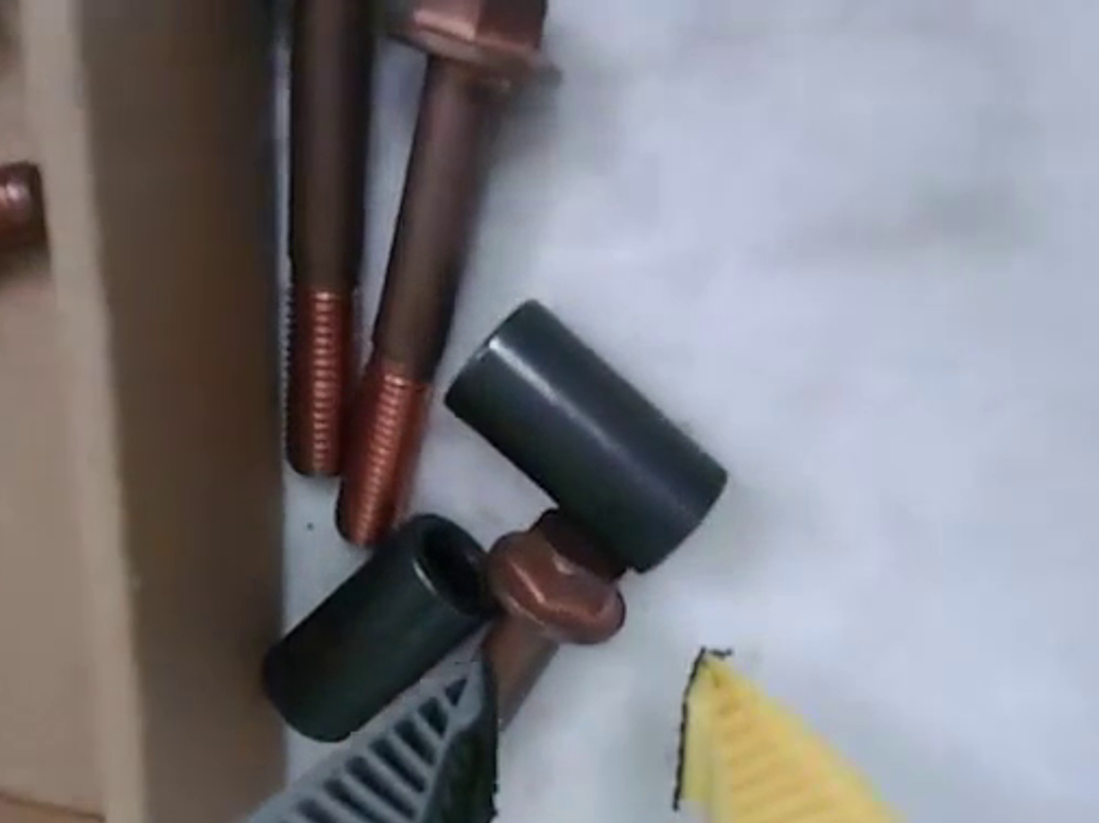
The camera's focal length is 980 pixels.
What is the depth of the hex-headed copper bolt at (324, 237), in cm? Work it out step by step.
Physical span ≈ 1.0 cm
Endpoints: (291, 236), (363, 239)
Span in the image = sqrt((363 - 291)^2 + (239 - 236)^2) = 72 px
Depth = focal length * physical span / span in the image = 980 * 1.0 / 72 = 13.6 cm
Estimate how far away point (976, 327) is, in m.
0.13
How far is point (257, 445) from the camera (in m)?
0.15
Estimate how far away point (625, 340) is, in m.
0.14
